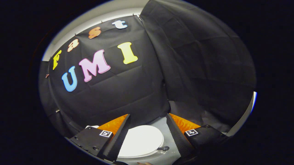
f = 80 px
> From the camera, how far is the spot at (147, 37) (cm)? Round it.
approximately 88 centimetres
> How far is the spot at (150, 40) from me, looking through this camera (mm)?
approximately 897 millimetres
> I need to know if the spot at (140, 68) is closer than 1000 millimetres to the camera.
yes
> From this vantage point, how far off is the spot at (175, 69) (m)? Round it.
approximately 0.82 metres
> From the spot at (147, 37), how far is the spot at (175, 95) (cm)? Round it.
approximately 104 centimetres
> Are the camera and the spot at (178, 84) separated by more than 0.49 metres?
yes
